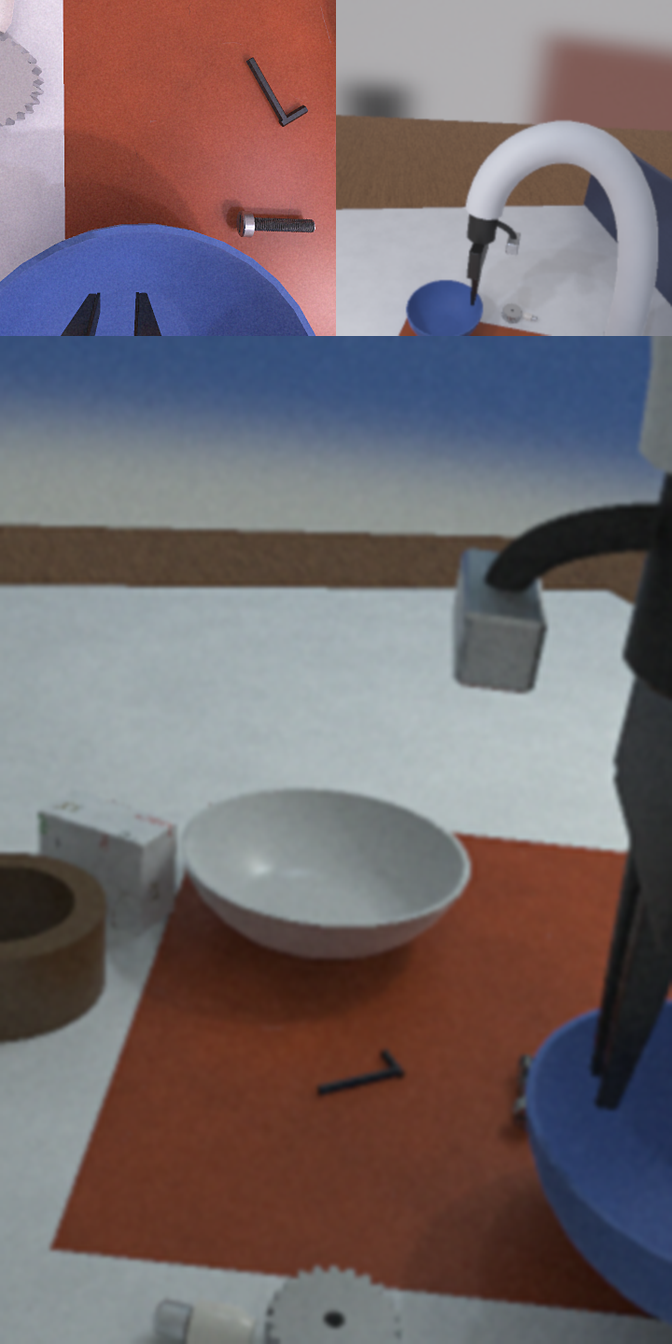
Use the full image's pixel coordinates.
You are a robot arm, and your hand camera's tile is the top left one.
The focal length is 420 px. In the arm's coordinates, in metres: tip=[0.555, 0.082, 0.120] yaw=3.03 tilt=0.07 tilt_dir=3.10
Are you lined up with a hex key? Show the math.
Hex key: at (273, 98)
Where the gripper would land: (116, 251)
Gap right in the image ≈ 0.095 m
Gap up in the image ≈ 0.085 m
Image right, in the arm's axes = (cos(yaw), sin(yaw)) = (cos(3.03), sin(3.03)) = (-0.994, 0.111)
Image up, in the arm's axes = (-sin(yaw), cos(yaw)) = (-0.111, -0.994)
Move = gap right · image right + gap up · image up = 0.095 · (-0.994, 0.111) + 0.085 · (-0.111, -0.994) = (-0.104, -0.074) m
Target = tip + move = (0.555, 0.082) + (-0.104, -0.074) = (0.451, 0.008) m
Length of the move = √((-0.104)² + (-0.074)²) = 0.128 m
Lined up (within 0.02 m)? 0.128 ≥ 0.02, so no
